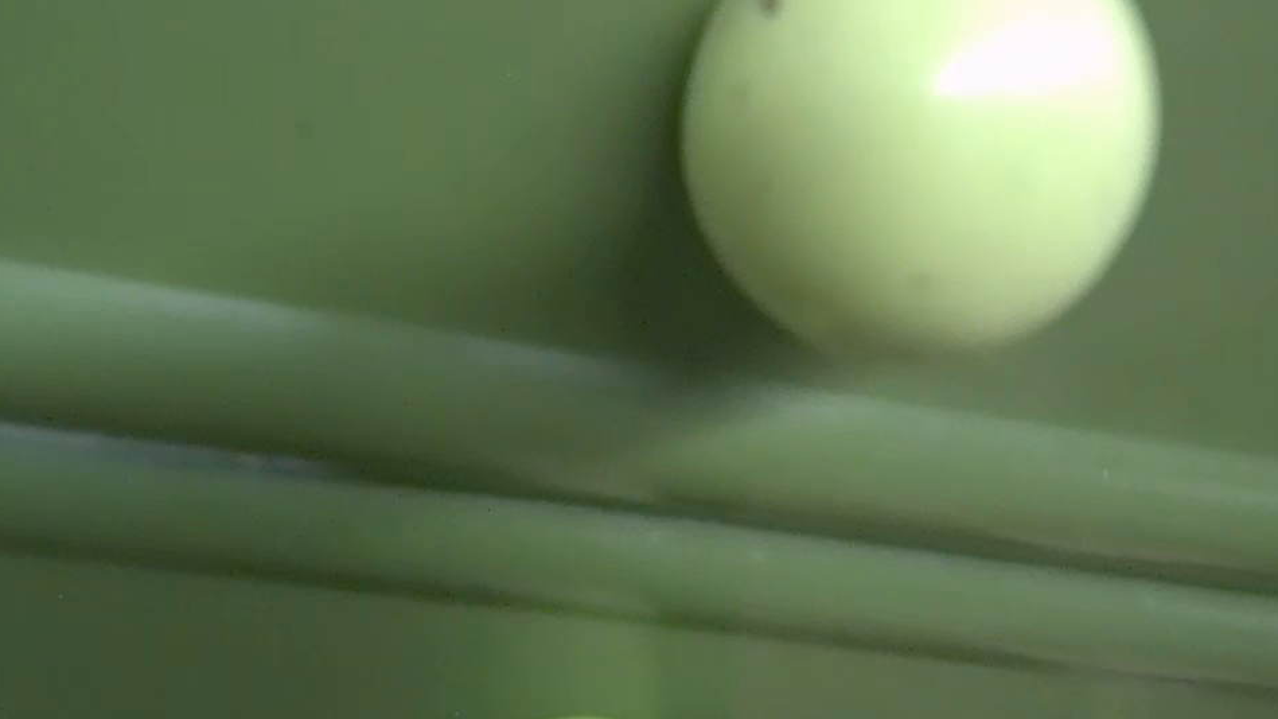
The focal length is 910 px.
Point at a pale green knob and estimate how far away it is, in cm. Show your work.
Location: (919, 113)
Edge pixels: (684, 118), (1157, 118)
Span in the image = 1157 - 684 = 473 px
True span ≈ 2.8 cm
Depth = focal length * true span / span in the image = 910 * 2.8 / 473 = 5.4 cm
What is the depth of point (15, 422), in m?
0.071
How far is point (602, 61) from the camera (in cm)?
6.1
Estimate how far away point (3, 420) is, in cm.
7.1
